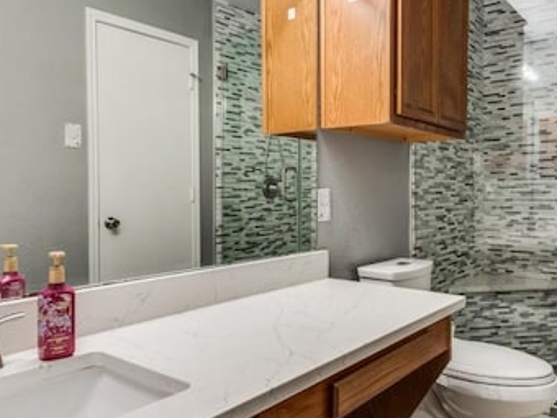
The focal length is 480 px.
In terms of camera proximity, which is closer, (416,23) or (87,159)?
(87,159)

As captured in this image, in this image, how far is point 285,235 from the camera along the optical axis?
171 centimetres

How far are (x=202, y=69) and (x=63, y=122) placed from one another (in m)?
0.43

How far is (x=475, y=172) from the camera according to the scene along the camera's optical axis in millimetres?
2681

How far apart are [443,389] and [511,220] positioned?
127cm

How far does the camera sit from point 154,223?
133cm

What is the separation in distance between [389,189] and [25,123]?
1527mm

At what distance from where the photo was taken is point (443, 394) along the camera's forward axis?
1.76 meters

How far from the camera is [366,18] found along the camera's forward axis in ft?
5.47

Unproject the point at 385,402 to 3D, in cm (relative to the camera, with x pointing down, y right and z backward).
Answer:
(63, 36, -154)

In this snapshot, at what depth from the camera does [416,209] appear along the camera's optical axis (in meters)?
2.41

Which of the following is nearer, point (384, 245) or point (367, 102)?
point (367, 102)

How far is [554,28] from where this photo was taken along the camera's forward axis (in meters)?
2.39

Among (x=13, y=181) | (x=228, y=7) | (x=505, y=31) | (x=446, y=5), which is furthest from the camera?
(x=505, y=31)

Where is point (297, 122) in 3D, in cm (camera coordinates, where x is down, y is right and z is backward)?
(-32, 8, -174)

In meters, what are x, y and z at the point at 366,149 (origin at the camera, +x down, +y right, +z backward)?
(-0.26, 0.39, -2.04)

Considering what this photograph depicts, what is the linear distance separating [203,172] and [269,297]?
1.41 ft

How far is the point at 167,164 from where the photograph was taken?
4.44 feet

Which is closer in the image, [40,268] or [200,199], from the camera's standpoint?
[40,268]

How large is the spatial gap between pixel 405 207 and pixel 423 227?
0.69 feet

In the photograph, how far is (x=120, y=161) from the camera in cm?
126

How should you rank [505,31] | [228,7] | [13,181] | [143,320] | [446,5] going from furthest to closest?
[505,31], [446,5], [228,7], [143,320], [13,181]

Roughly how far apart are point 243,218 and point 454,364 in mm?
944
